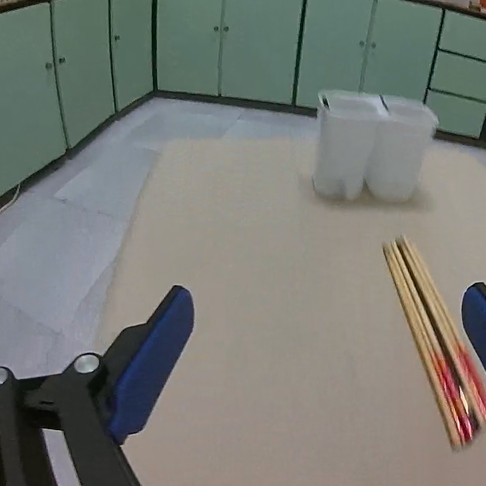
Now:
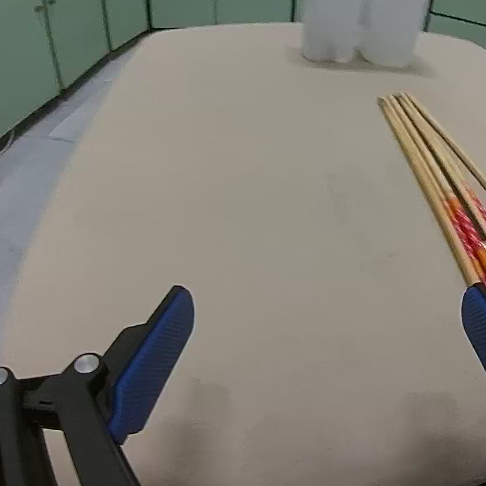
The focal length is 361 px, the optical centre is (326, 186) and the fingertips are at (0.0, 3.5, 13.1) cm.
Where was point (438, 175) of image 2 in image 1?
[429, 331]
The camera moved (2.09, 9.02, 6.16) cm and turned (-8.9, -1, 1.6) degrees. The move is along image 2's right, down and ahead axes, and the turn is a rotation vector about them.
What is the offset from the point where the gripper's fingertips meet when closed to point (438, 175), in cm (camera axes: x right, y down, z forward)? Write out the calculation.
In image 1: (429, 331)
Lens distortion: too large to triangulate
Depth by eye: about 25.7 cm
Right of the camera: about 8.2 cm
Down from the camera: about -0.8 cm
Offset = (right, down, depth) - fingertips = (8.2, -0.8, 25.7) - (0.0, 3.5, 13.1) = (8.2, -4.3, 12.6) cm
Would the fingertips close on that exact spot? no
